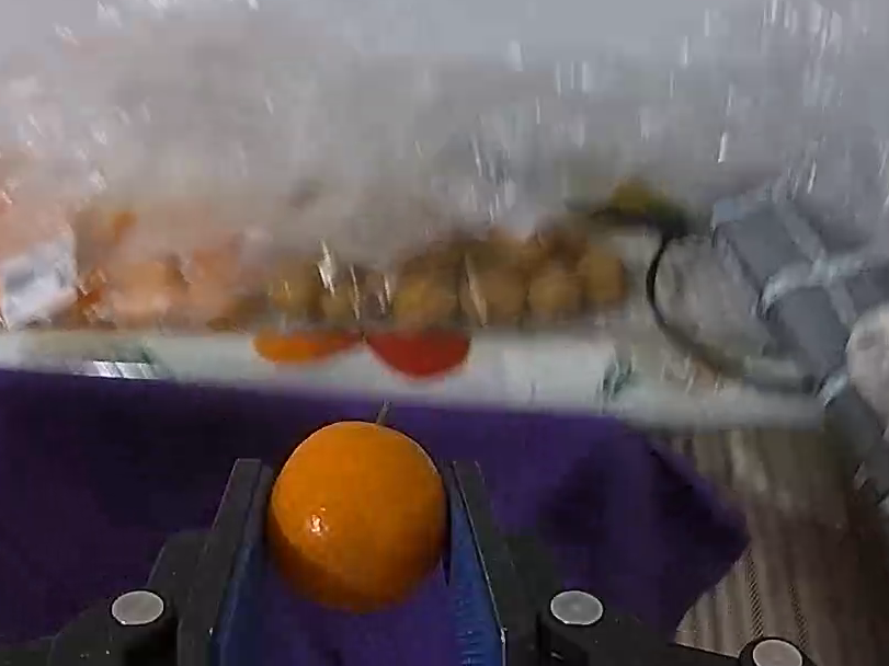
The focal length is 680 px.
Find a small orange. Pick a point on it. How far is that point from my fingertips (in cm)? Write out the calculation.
Where the fingertips would meet: pixel (362, 492), depth ~ 12.9 cm
Small orange: pixel (357, 500), depth ~ 9.9 cm
Ahead = object depth - fingertip depth = 9.9 - 12.9 = -3.0 cm
Right of the fingertips ~ -0.1 cm
Down from the fingertips ~ -0.7 cm
Distance = sqrt(ahead**2 + right**2 + down**2) = sqrt((-3.0)**2 + (-0.1)**2 + (-0.7)**2) = 3.1 cm
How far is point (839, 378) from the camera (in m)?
0.173
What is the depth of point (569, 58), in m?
0.209
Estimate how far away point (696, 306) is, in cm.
24.2
